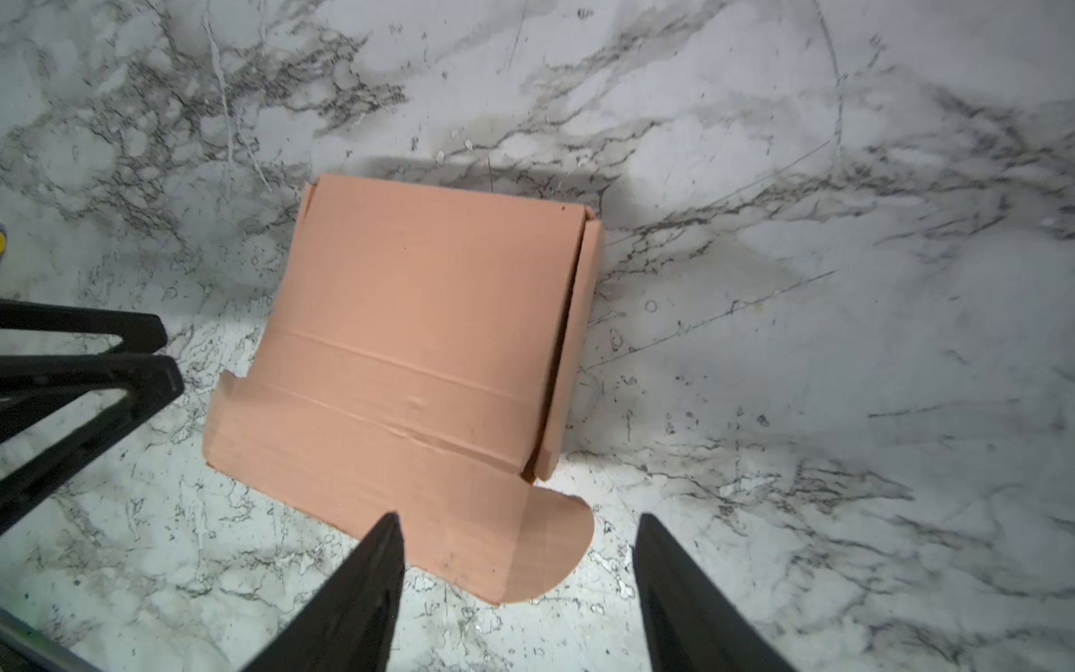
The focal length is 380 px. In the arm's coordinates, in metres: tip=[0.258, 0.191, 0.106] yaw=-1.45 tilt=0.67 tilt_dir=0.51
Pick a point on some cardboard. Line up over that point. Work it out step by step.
Cardboard: pixel (401, 402)
Where the gripper would land: (582, 464)
Offset right in the picture ≈ -0.064 m
Offset up in the picture ≈ 0.030 m
Picture right, in the arm's axes = (cos(yaw), sin(yaw)) = (cos(-1.45), sin(-1.45)) = (0.121, -0.993)
Picture up, in the arm's axes = (-sin(yaw), cos(yaw)) = (0.993, 0.121)
Move = offset right × picture right + offset up × picture up = -0.064 × (0.121, -0.993) + 0.030 × (0.993, 0.121) = (0.022, 0.067) m
Target = tip + move = (0.258, 0.191) + (0.022, 0.067) = (0.280, 0.258) m
Distance to move = √(0.022² + 0.067²) = 0.071 m
Lined up already (within 0.02 m)? 0.071 ≥ 0.02, so no
